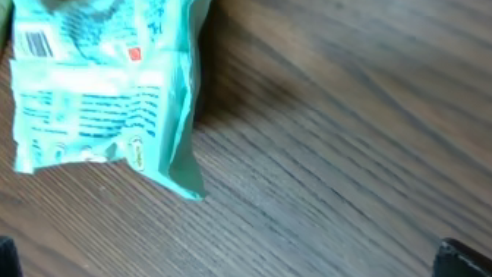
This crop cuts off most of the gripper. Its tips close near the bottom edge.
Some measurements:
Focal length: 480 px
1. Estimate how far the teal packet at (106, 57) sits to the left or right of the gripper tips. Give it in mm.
left: 47
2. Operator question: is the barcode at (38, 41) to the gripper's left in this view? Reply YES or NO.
YES.
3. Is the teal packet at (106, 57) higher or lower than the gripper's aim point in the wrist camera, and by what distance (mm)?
up: 5
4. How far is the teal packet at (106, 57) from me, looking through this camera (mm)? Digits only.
187
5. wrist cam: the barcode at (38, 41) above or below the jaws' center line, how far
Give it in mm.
up: 6
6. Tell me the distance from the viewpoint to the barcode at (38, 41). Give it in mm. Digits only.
202
